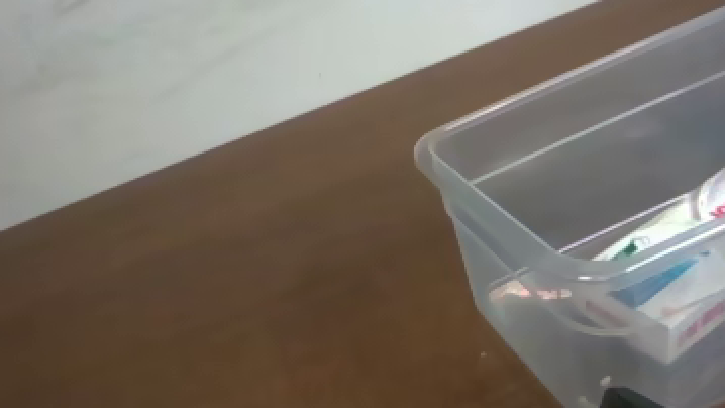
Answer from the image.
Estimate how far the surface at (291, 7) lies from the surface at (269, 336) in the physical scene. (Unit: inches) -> 12.9
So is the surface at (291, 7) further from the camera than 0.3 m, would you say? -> Yes
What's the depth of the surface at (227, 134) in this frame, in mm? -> 618
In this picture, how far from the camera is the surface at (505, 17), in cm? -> 65.8
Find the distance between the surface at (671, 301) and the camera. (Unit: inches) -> 9.4
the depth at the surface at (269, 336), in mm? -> 377
